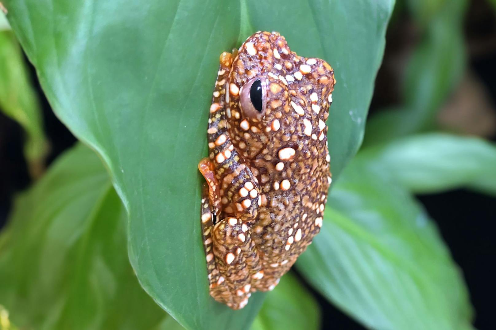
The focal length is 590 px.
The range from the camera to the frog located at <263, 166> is 6.4 cm.
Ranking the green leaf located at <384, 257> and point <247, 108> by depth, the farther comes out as the green leaf located at <384, 257>.
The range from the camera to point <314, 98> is 6.6 cm.
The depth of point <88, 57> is 5.3 cm.
